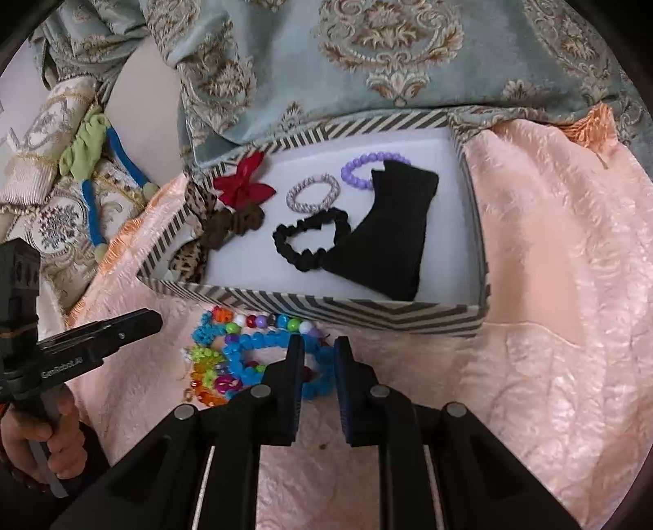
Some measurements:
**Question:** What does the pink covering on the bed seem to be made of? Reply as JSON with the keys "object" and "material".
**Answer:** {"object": "pink bed covering", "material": "shiny quilted fabric"}

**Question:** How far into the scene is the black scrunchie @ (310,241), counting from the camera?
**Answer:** 20.3 centimetres

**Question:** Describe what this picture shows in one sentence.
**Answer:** A gripper's black jaws reach toward a pile of colourful beaded bracelets on a pink bedspread, beside a shallow striped box holding hair accessories and a black cloth, while a hand holds another black gripper at the left.

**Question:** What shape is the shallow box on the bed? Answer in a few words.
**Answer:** Roughly rectangular

